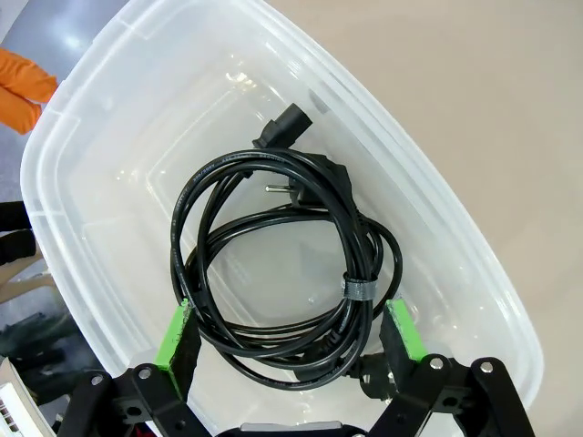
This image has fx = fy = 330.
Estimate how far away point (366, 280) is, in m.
0.188
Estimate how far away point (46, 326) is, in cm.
137.4
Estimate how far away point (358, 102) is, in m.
0.137
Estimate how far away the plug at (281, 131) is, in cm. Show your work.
Actual span ≈ 2.3 cm
Endpoints: (270, 120), (293, 143)
Apparent span = √((293 − 270)² + (143 − 120)²) = 33 px
Depth = focal length × actual span ÷ apparent span = 330 × 2.3 ÷ 33 = 23.0 cm
